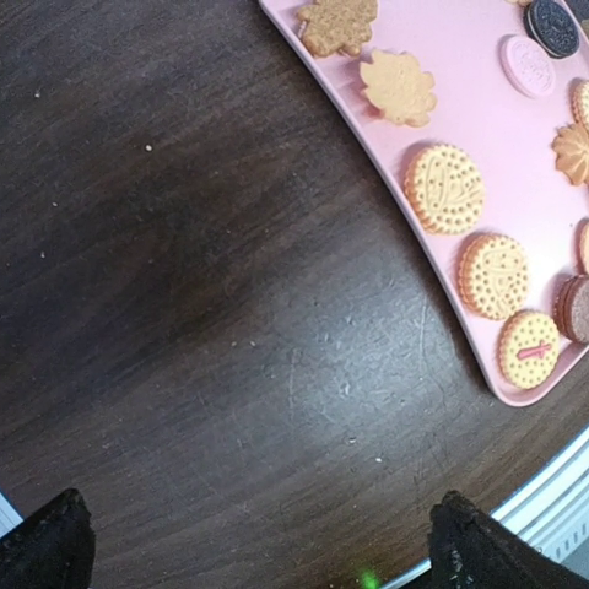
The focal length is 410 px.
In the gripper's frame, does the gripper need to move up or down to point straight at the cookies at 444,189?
Go up.
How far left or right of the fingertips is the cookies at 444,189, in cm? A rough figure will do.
Just about 9 centimetres to the right.
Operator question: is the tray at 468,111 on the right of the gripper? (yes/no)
Yes
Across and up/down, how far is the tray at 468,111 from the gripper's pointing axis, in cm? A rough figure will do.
You'd move 12 centimetres to the right and 11 centimetres up.
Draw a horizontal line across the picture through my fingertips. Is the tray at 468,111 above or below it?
The tray at 468,111 appears above the fingertips in the picture.
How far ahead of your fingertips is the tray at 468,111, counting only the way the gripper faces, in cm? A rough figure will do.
Something like 16 centimetres.
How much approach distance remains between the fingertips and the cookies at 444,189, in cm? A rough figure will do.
Still 14 centimetres.
